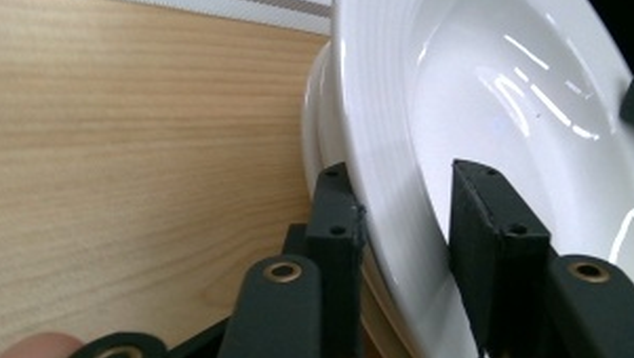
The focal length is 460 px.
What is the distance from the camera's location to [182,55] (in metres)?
0.182

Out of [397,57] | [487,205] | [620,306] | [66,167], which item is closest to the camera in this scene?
[620,306]

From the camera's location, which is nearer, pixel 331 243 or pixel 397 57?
pixel 331 243

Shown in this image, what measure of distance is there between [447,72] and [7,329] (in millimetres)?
157

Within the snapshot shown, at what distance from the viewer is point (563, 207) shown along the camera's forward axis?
0.654 feet

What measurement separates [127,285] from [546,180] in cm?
17.4

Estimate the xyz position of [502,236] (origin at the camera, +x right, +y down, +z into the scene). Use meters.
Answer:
(0.030, 0.009, 0.070)

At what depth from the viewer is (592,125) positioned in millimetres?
202

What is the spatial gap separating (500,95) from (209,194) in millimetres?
130

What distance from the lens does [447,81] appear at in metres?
0.175

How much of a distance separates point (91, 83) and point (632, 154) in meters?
0.226

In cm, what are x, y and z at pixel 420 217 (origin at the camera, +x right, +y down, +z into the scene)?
(2.2, 0.8, 9.4)

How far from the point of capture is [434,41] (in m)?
0.170

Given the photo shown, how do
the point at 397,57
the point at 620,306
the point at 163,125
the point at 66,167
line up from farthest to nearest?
the point at 163,125 → the point at 66,167 → the point at 397,57 → the point at 620,306

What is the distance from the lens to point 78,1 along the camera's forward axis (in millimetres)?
170

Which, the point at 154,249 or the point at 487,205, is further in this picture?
the point at 154,249

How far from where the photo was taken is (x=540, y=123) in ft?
0.663

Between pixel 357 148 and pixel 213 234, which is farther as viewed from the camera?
pixel 213 234

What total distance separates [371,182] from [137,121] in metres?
0.100

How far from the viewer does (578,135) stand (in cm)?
20.4

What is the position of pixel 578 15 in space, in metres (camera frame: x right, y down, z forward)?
(0.124, -0.078, 0.204)

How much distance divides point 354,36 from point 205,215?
0.082m

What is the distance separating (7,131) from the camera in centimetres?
13.3
